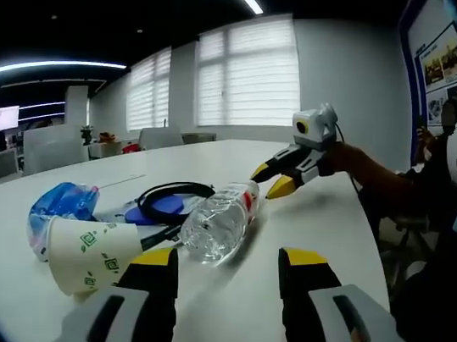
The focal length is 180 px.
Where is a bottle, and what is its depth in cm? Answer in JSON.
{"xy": [214, 228], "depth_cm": 15.8}
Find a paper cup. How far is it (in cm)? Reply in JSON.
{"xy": [91, 252], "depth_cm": 9.1}
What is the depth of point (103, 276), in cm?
9.2
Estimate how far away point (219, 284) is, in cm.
13.8
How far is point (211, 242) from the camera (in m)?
0.161
